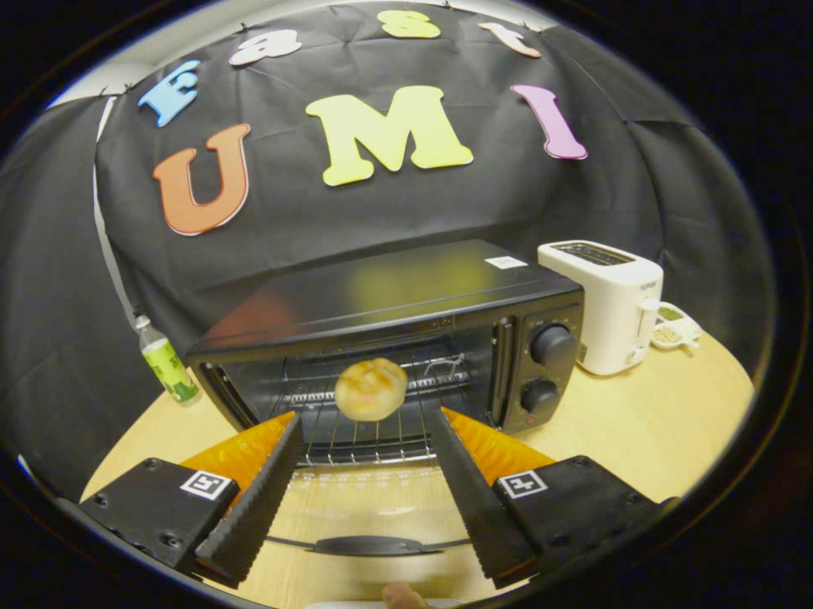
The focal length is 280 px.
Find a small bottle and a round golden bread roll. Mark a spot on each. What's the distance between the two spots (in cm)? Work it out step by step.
Small bottle: pixel (166, 359), depth ≈ 38.1 cm
Round golden bread roll: pixel (370, 389), depth ≈ 22.8 cm
Difference in the image plane ≈ 35.2 cm
Depth difference = 38.1 - 22.8 = 15.3 cm
Total distance = √(difference in the image plane² + depth difference²) = √(35.2² + 15.3²) = 38.4 cm
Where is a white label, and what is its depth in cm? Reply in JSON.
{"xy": [506, 262], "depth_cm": 22.8}
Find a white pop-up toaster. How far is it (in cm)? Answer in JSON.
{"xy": [604, 309], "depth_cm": 23.2}
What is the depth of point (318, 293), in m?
0.258
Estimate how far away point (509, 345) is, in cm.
17.7
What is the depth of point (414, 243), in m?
0.539
